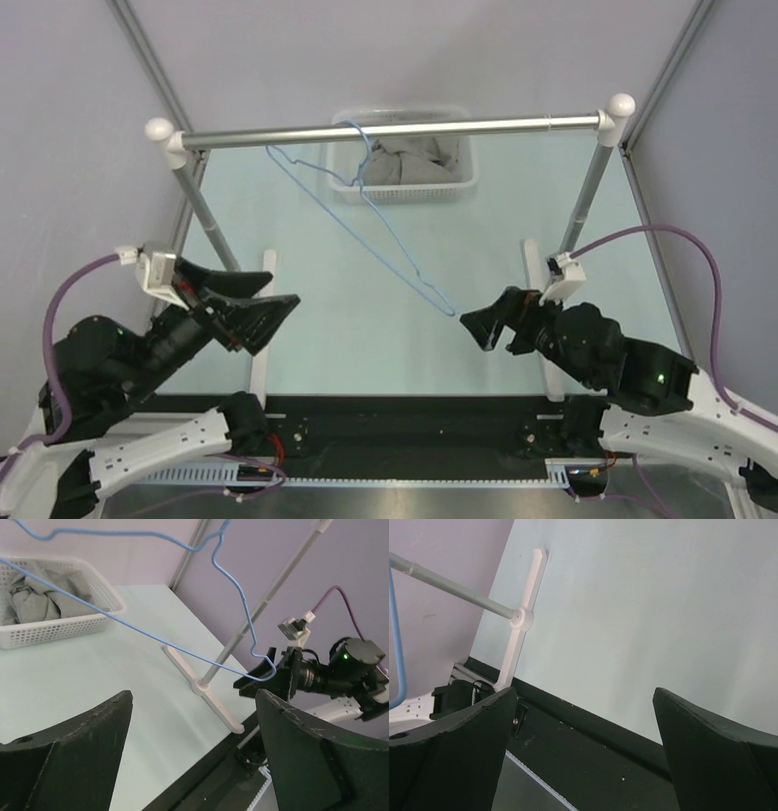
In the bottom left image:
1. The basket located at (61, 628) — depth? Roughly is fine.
0.59 m, roughly.
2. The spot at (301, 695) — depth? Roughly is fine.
0.92 m, roughly.
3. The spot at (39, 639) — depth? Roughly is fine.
0.58 m, roughly.
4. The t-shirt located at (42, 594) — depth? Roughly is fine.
0.60 m, roughly.
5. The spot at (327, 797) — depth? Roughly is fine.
0.07 m, roughly.
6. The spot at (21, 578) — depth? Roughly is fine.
0.61 m, roughly.
